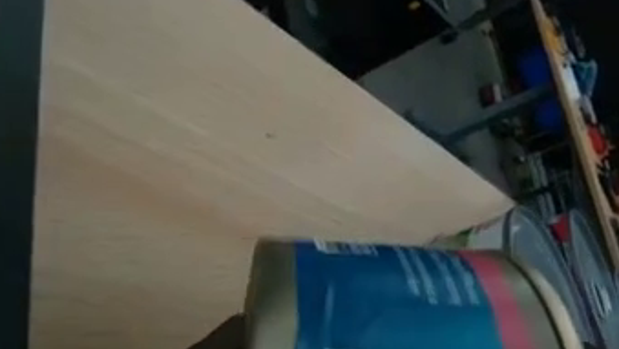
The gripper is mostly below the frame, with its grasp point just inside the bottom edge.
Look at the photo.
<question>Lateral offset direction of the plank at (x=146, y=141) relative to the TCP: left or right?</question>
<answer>Left.</answer>
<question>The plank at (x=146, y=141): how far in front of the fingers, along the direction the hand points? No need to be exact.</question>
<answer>53 mm.</answer>
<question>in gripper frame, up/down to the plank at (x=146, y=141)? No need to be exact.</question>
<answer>Up by 27 mm.</answer>
